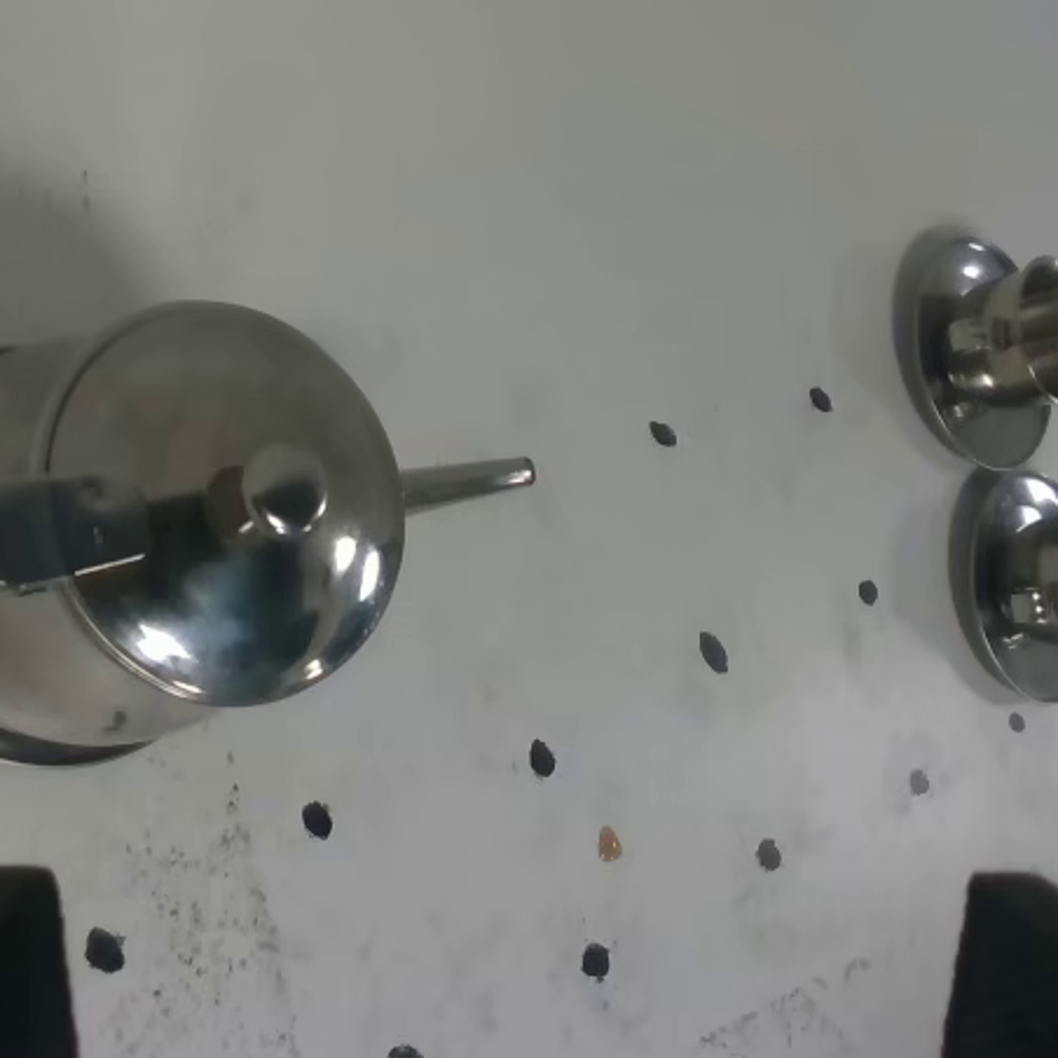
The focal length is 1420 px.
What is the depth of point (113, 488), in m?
0.233
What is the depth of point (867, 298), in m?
0.568
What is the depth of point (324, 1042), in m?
0.351
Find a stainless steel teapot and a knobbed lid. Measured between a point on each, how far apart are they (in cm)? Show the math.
Stainless steel teapot: at (183, 490), depth ≈ 23.9 cm
Knobbed lid: at (251, 445), depth ≈ 24.7 cm
Offset across the image ≈ 1.3 cm
Depth offset = 24.7 - 23.9 = 0.8 cm
Total distance = √(offset across the image² + depth offset²) = √(1.3² + 0.8²) = 1.5 cm
